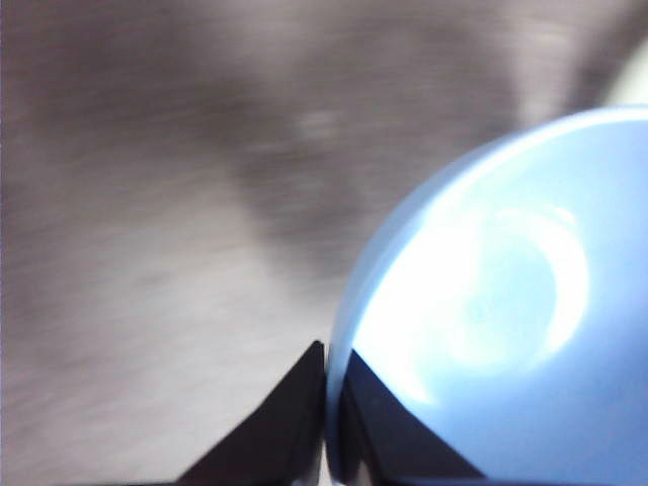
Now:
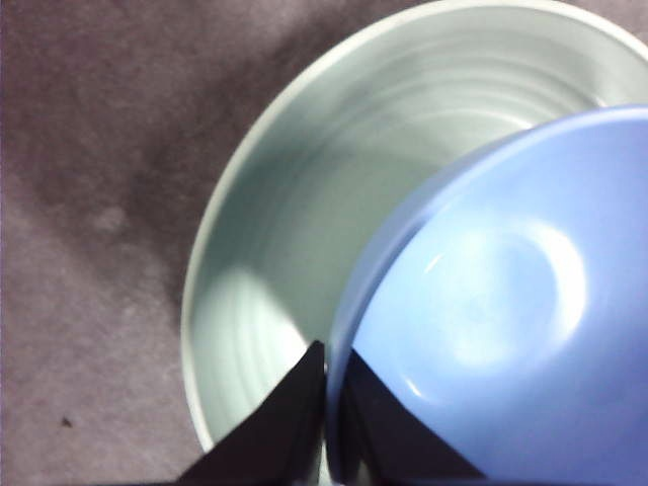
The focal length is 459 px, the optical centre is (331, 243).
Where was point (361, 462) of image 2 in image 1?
on the gripper
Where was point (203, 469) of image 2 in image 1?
on the gripper
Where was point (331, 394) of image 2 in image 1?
on the gripper
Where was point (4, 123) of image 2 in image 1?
out of view
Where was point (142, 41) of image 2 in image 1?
out of view
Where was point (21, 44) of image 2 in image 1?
out of view
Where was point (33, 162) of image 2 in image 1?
out of view
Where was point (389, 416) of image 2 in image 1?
on the gripper
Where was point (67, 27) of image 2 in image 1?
out of view
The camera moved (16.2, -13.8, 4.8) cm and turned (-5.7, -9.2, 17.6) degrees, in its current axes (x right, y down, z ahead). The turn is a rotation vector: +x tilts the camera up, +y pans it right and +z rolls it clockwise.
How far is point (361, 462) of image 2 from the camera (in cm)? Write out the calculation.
In image 1: it moves with the camera, so can't triangulate
Estimated depth ≈ 8.0 cm
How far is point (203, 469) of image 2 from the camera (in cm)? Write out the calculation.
In image 1: it moves with the camera, so can't triangulate
Estimated depth ≈ 7.0 cm
